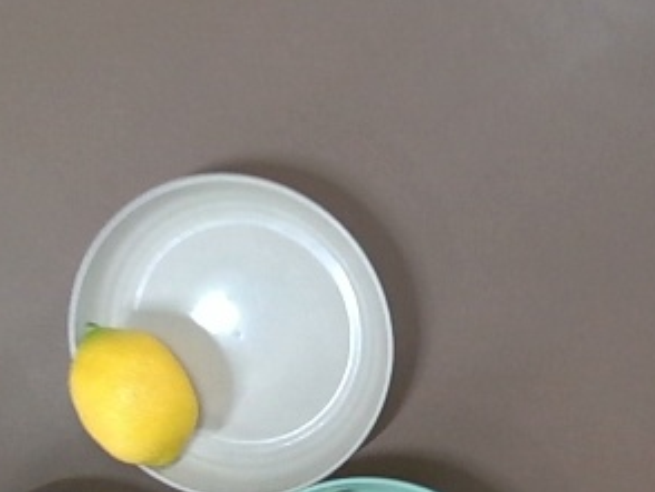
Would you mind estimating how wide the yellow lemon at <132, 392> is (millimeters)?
70

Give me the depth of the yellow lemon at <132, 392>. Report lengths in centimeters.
48.6

